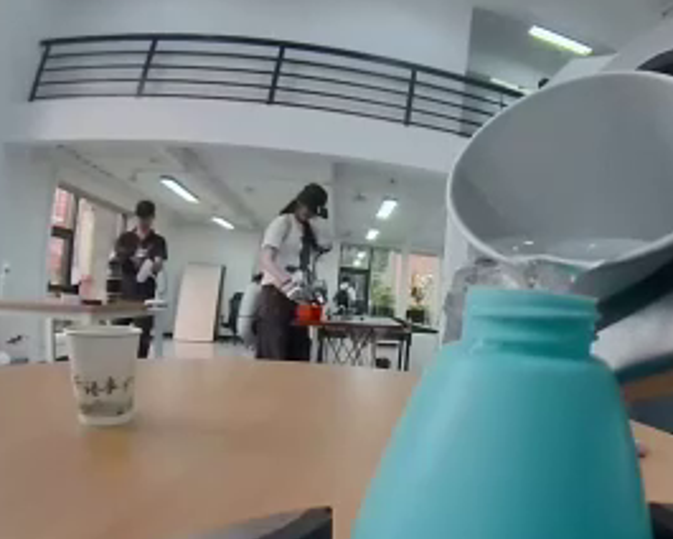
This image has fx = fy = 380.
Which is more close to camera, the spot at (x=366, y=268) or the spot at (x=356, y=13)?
The spot at (x=356, y=13)

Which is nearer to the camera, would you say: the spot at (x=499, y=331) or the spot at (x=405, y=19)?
The spot at (x=499, y=331)

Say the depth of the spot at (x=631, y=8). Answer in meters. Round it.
Approximately 3.5 m

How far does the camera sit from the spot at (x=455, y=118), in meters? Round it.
Approximately 4.0 m

